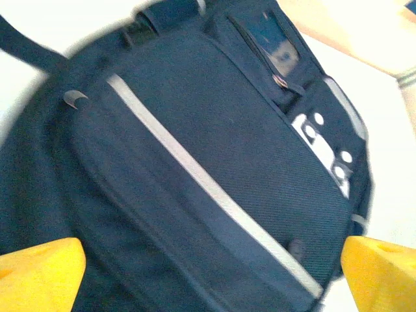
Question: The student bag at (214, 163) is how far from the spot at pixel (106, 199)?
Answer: 8.1 cm.

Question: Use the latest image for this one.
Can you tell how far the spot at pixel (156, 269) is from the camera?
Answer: 17.3 cm.

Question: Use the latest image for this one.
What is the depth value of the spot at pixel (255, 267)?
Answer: 18.4 cm.

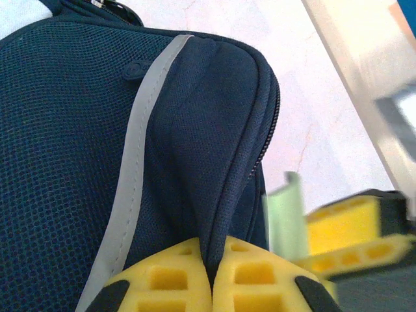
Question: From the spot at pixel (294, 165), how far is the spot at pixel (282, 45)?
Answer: 22.3 cm.

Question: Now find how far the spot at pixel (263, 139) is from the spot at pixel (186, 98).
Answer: 3.3 cm.

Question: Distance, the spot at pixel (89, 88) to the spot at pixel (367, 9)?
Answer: 60.0 cm.

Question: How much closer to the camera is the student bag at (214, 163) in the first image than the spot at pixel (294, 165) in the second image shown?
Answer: 19.2 cm.

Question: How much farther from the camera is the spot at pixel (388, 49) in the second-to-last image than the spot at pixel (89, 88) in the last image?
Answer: 46.9 cm.

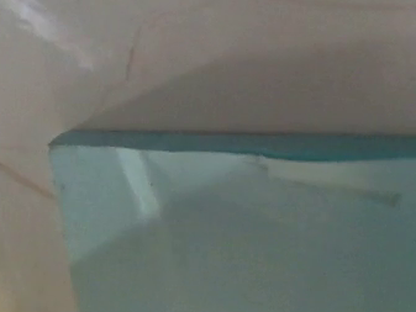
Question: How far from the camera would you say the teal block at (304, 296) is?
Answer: 7.4 cm.

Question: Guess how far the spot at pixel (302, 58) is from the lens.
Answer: 7.0 cm.

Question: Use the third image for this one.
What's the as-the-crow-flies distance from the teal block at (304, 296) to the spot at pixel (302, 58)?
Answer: 3.6 cm.

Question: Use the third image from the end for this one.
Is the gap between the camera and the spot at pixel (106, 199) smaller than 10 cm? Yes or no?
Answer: No.

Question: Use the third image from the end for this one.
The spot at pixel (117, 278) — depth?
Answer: 17.2 cm.

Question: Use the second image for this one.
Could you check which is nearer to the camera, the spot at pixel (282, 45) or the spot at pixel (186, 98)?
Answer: The spot at pixel (186, 98).

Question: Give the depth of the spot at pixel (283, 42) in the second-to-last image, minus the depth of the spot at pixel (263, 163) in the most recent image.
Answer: 39.1 cm.

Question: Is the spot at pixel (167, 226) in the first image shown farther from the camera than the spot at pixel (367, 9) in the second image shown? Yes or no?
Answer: No.

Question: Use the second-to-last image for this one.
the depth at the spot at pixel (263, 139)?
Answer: 8.1 cm.

